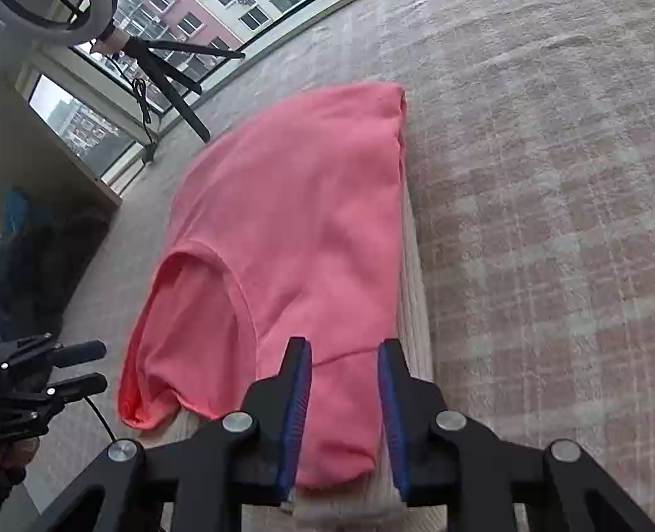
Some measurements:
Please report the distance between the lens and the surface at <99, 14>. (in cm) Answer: 31.6 cm
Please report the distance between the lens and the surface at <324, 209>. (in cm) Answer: 18.1 cm
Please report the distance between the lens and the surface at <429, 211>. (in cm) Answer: 21.5 cm
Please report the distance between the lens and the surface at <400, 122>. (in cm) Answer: 19.6 cm
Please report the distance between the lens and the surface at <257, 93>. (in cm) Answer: 46.8 cm
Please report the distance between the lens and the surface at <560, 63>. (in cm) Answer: 19.5 cm
